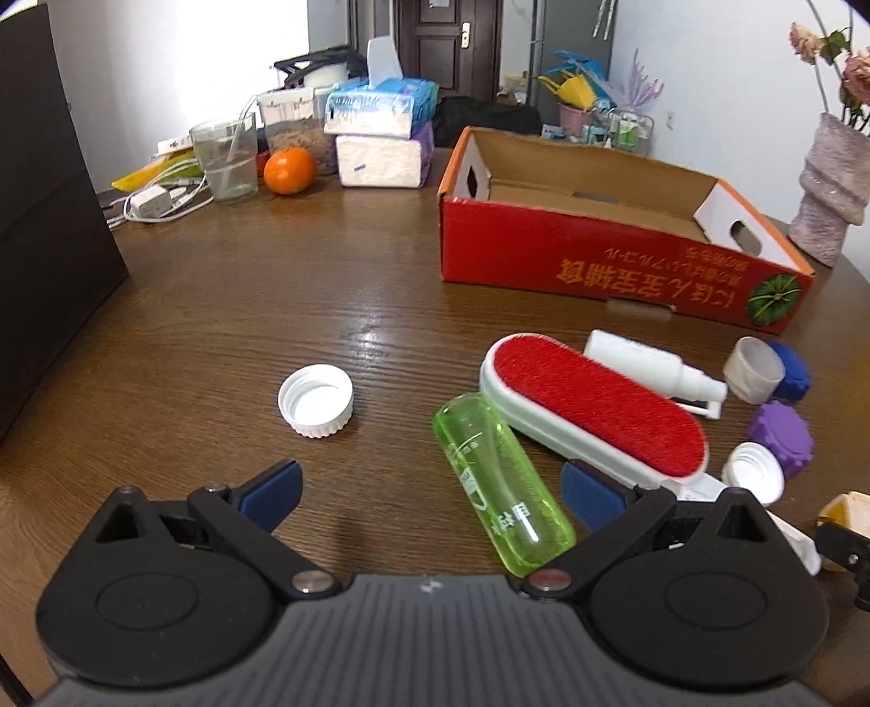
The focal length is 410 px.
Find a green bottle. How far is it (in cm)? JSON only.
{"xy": [503, 485], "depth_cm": 16.0}
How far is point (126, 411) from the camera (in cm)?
21.3
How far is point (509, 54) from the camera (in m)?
3.404
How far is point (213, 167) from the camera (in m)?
0.396
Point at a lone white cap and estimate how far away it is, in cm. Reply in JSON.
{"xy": [316, 401], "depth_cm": 20.9}
